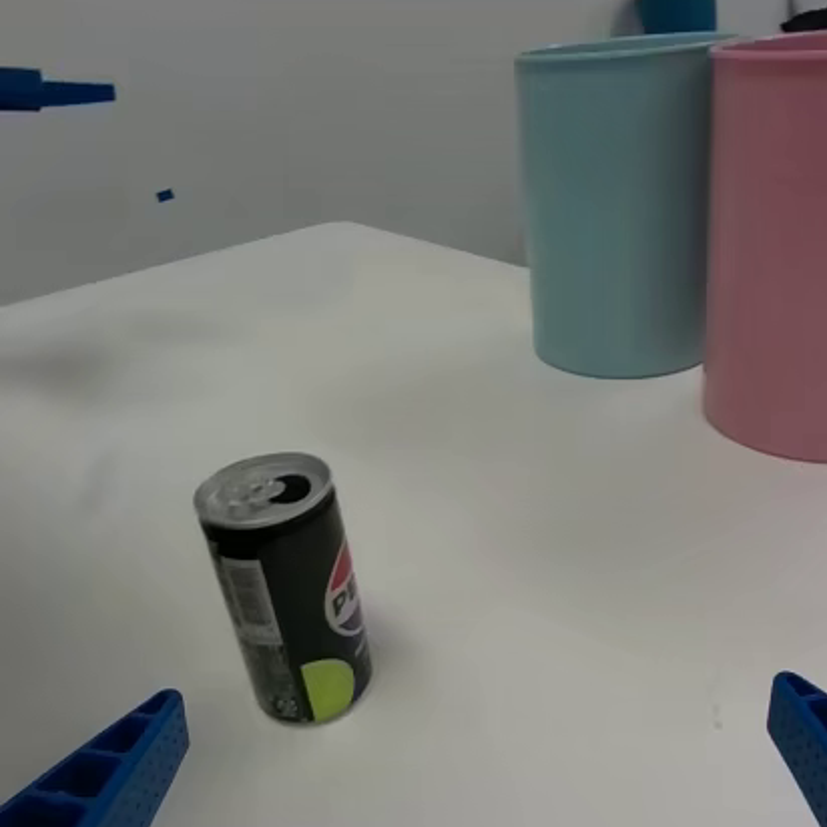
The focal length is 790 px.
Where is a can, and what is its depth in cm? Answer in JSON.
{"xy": [290, 589], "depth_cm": 29.4}
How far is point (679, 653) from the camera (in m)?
0.348
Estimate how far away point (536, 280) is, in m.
0.604
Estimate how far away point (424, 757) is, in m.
0.312
